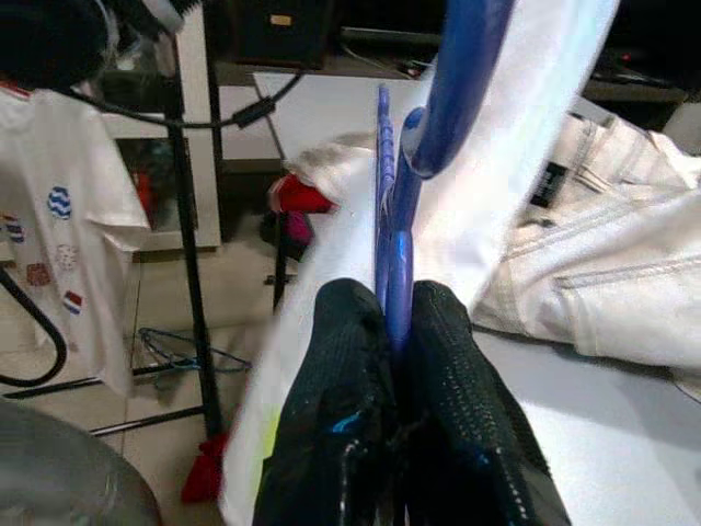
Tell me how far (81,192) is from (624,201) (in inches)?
23.85

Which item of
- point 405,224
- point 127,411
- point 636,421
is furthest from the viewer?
point 127,411

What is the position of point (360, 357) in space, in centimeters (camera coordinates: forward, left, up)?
(6.6, -0.1, -1.5)

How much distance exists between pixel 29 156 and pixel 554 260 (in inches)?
24.15

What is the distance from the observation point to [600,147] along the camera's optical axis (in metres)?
0.351

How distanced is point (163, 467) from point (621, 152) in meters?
0.949

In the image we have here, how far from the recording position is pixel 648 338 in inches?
10.55

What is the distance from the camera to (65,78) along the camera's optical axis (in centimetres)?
23.7

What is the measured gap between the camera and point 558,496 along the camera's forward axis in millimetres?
56

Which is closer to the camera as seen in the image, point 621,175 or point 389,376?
point 389,376

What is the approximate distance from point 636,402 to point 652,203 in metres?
0.134

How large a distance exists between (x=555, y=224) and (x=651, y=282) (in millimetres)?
66

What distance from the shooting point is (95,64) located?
0.775 feet

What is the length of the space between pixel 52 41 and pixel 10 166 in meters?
0.442

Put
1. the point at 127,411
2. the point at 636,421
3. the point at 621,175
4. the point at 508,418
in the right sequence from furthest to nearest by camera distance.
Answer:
1. the point at 127,411
2. the point at 621,175
3. the point at 636,421
4. the point at 508,418

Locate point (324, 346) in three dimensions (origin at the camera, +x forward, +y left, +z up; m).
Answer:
(0.071, 0.004, -0.014)

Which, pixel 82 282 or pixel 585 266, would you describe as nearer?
pixel 585 266

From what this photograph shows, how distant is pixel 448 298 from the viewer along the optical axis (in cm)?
8.6

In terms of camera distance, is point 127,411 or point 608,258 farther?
point 127,411

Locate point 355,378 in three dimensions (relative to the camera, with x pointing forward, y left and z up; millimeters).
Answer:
(62, -1, -17)

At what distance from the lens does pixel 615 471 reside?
25.9 centimetres

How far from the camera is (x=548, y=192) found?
1.165 feet

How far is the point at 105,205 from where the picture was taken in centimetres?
59.1
